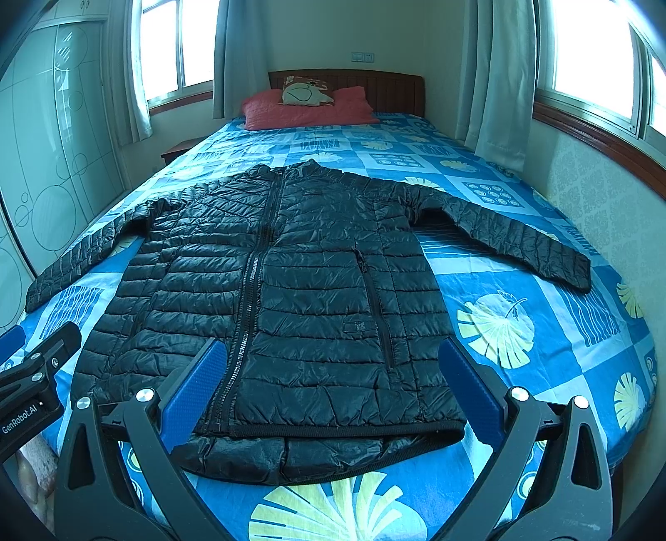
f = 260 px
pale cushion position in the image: [305, 92]
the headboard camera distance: 152 cm
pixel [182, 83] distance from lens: 150 cm
